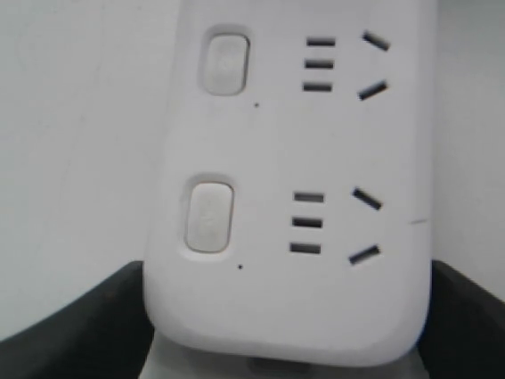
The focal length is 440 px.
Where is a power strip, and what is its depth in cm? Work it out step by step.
Pixel: (285, 295)
Edges: (159, 178), (431, 184)
Apparent span = sqrt((431 - 159)^2 + (184 - 178)^2) = 272 px
Real span ≈ 6.8 cm
Distance = focal length * real span / apparent span = 440 * 6.8 / 272 = 11.0 cm
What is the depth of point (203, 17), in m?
0.124
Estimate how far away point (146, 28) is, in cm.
15.7
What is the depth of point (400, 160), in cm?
10.8
